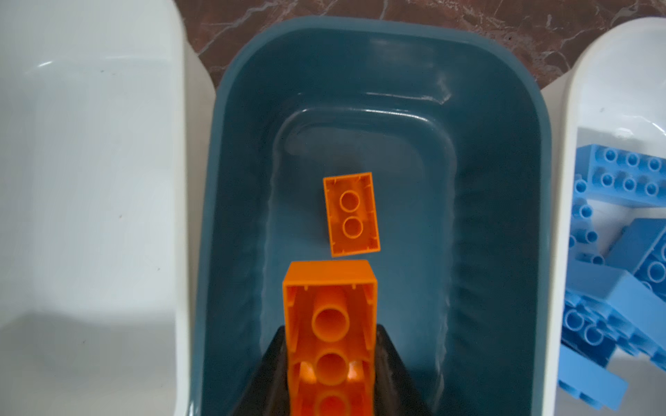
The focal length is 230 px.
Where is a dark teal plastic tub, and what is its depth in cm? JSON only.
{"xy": [415, 104], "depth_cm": 16.2}
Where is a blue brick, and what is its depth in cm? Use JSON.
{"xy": [588, 382], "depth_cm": 14.7}
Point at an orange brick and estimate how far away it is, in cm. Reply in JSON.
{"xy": [348, 191], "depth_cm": 15.3}
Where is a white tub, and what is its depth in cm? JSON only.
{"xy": [100, 104], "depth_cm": 16.7}
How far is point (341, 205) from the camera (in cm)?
15.3
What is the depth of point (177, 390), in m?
0.105
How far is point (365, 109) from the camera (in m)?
0.169
